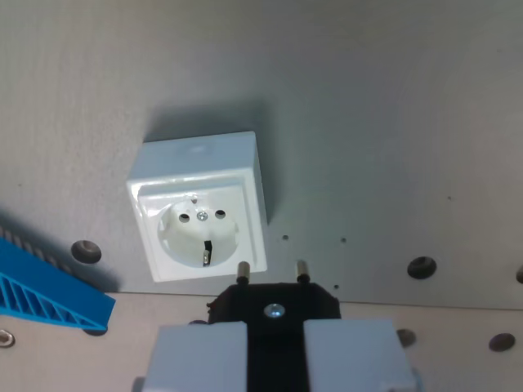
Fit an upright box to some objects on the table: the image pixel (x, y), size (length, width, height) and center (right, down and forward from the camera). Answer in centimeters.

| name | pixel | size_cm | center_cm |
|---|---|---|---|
| white power socket | [198, 205] | [6.2, 6.0, 5.1] | [-2.9, 0.3, 26.6] |

